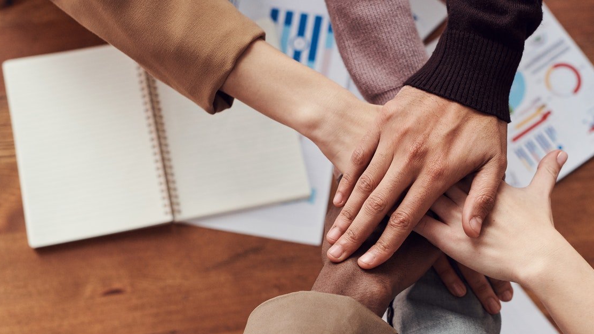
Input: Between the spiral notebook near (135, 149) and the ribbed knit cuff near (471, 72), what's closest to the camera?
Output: the ribbed knit cuff
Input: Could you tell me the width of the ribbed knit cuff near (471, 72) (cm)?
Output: 8.6 cm
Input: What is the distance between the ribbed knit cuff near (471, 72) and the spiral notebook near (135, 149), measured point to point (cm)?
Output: 40.6 cm
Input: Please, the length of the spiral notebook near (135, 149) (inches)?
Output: 13.4 in
